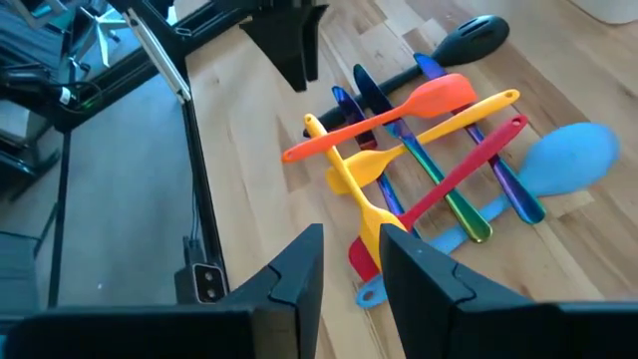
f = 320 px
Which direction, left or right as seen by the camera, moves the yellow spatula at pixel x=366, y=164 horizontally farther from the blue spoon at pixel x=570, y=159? left
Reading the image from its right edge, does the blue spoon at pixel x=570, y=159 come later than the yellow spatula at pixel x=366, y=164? no
